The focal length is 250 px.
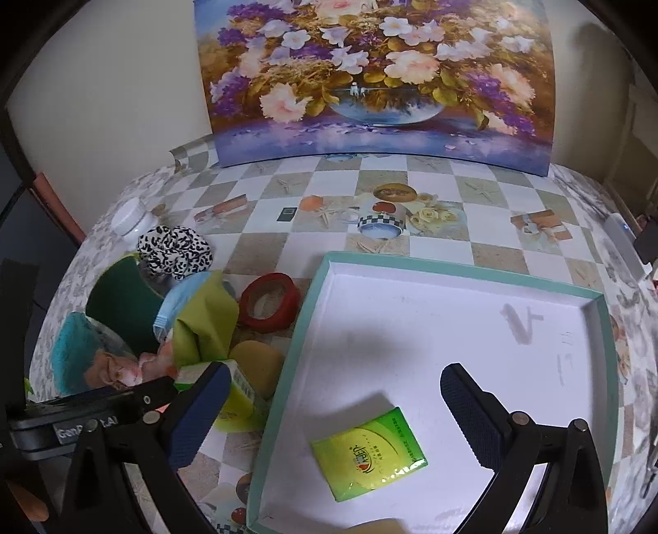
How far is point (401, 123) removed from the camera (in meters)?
0.301

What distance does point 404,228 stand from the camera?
254mm

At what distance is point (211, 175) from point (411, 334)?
1.465 ft

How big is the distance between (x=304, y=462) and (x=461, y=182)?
35.5 cm

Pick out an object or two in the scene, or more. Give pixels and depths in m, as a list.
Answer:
- flower painting [370,82]: 0.268 m
- green tissue pack [368,452]: 0.131 m
- white tray [411,356]: 0.183 m
- tan sponge [255,362]: 0.186 m
- red tape roll [269,302]: 0.233 m

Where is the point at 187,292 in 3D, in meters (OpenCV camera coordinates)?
(-0.144, 0.003, 0.220)

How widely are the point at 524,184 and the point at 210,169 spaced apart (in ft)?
1.830

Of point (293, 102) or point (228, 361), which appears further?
point (293, 102)

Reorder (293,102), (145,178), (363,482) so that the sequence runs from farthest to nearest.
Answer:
1. (145,178)
2. (293,102)
3. (363,482)

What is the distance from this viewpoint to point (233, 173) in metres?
0.387

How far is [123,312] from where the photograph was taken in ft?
0.574

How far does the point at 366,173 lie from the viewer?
0.316 meters

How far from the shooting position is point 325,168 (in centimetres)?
33.9

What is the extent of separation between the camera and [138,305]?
0.613ft

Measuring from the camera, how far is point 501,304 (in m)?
0.189

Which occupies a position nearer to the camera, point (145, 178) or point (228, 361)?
point (228, 361)

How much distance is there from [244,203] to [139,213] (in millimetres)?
150

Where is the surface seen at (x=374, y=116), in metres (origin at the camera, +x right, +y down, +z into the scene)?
(0.060, -0.253, 0.304)
